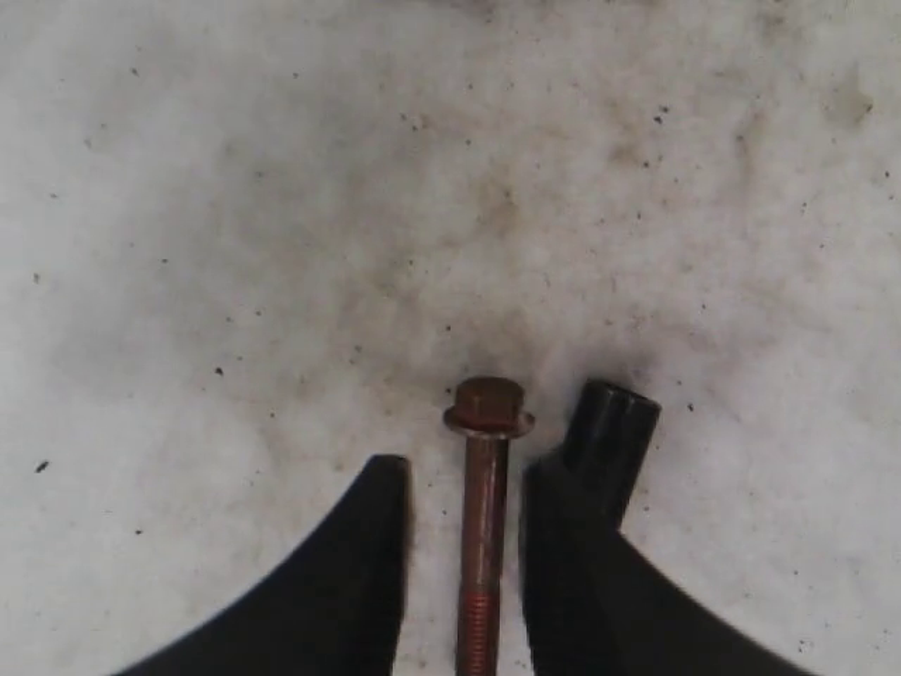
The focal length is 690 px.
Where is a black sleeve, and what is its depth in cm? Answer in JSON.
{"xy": [614, 431], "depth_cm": 15.5}
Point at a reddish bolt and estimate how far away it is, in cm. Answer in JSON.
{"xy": [484, 535], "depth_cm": 15.9}
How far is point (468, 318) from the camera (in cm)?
16.3
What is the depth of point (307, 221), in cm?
15.7
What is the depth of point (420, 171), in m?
0.16
